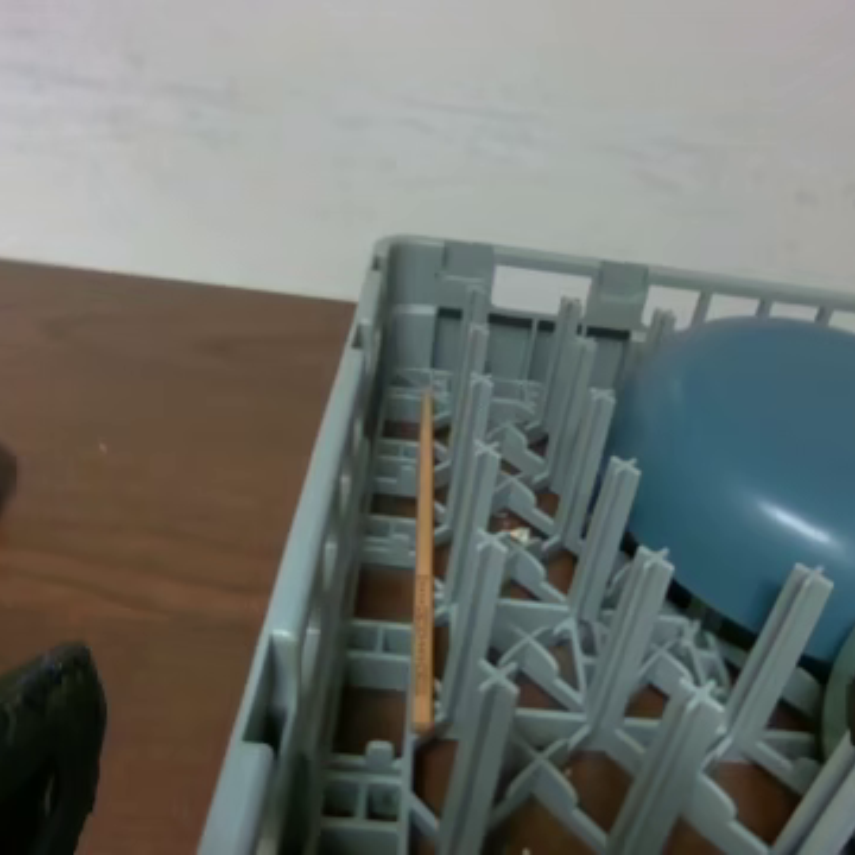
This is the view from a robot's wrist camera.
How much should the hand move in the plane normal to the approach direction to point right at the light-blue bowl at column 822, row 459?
Right by 137 mm, then down by 65 mm.
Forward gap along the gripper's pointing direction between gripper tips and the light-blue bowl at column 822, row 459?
Roughly 194 mm.
